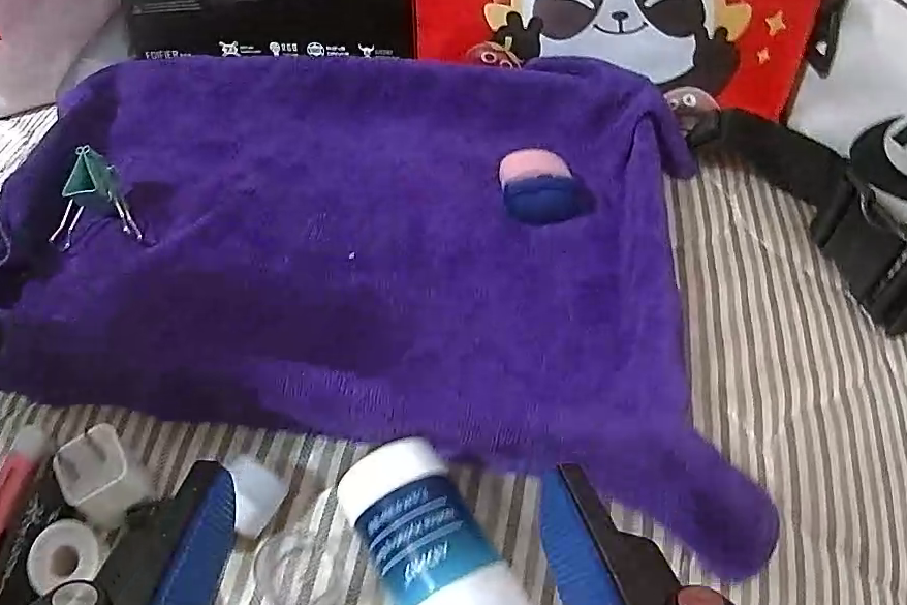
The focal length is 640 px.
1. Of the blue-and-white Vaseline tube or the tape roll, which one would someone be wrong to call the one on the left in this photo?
The blue-and-white Vaseline tube
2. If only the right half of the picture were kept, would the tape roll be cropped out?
Yes
